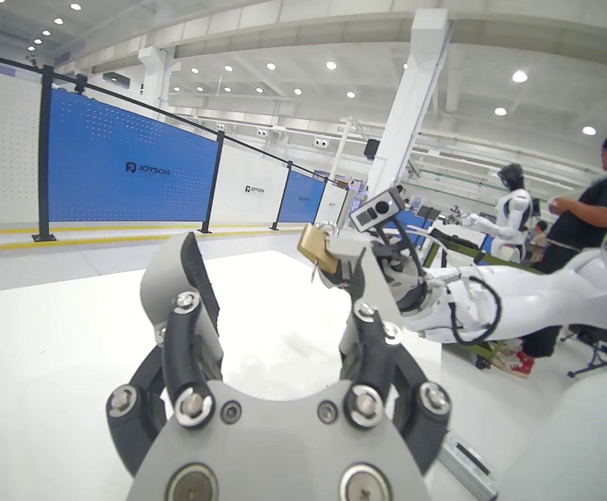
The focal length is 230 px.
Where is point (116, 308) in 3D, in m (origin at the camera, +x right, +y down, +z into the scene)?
(-0.285, 0.093, 0.369)

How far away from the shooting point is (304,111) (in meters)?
6.97

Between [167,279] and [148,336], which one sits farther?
[148,336]

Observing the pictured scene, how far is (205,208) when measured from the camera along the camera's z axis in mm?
2604

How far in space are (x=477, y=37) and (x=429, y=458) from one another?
6.01 m

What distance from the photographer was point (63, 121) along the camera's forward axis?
1.39m

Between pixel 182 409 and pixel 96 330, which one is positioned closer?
pixel 182 409

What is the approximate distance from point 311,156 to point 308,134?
0.67 metres

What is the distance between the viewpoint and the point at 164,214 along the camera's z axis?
2.26 metres

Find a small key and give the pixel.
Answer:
(313,274)

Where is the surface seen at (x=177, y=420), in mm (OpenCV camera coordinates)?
(-31, 47, 62)

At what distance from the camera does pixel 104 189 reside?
1.76 m

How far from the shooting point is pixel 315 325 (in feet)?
1.59

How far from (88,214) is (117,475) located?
2.18 meters

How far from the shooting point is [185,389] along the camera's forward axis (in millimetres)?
69

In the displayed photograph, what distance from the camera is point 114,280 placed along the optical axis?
439 millimetres

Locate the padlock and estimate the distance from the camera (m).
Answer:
[317,247], 0.212 m

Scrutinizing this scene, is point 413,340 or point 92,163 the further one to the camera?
point 92,163

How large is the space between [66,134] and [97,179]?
1.182 ft
